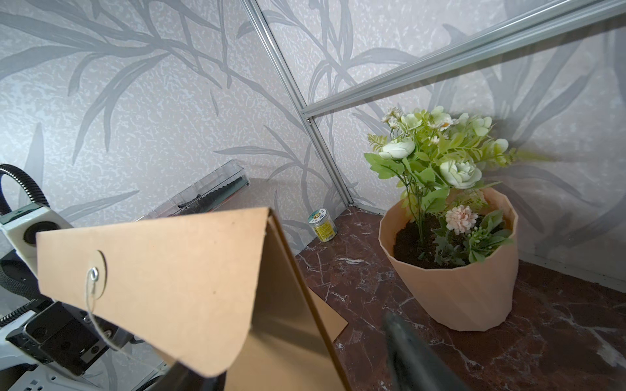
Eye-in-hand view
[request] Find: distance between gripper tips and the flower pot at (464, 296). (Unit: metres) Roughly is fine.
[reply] 0.33 meters
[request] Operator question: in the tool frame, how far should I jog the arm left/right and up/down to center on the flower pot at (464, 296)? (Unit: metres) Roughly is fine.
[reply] right 0.23 meters, down 0.18 meters
